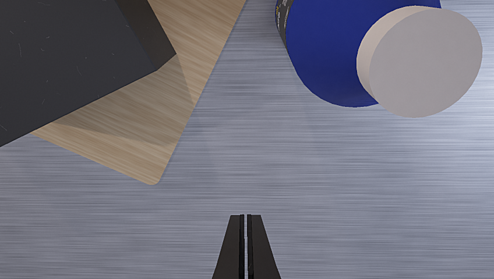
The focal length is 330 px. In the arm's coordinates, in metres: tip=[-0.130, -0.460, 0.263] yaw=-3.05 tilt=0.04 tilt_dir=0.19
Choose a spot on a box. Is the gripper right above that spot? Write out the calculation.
Box: at (71, 56)
Where the gripper would land: (252, 87)
Offset right in the picture ≈ -0.119 m
Offset up in the picture ≈ 0.040 m
Picture right, in the arm's axes = (cos(yaw), sin(yaw)) = (cos(-3.05), sin(-3.05)) = (-0.996, -0.091)
Picture up, in the arm's axes = (-sin(yaw), cos(yaw)) = (0.091, -0.996)
Move = offset right · picture right + offset up · picture up = -0.119 · (-0.996, -0.091) + 0.040 · (0.091, -0.996) = (0.122, -0.029) m
Goal = tip + move = (-0.130, -0.460) + (0.122, -0.029) = (-0.008, -0.489) m
Length of the move = √(0.122² + (-0.029)²) = 0.125 m
Lined up (within 0.02 m)? 0.125 ≥ 0.02, so no
